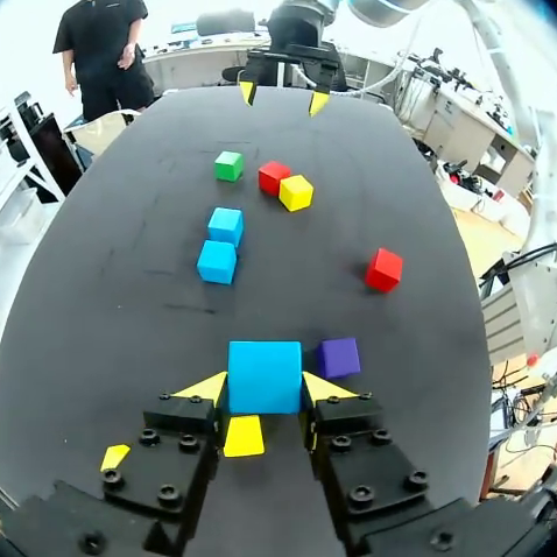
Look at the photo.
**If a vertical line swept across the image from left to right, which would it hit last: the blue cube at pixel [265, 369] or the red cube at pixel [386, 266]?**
the red cube

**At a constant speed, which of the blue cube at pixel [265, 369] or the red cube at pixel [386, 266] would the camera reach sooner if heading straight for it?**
the blue cube

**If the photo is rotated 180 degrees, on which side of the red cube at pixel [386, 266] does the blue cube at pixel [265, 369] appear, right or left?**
right

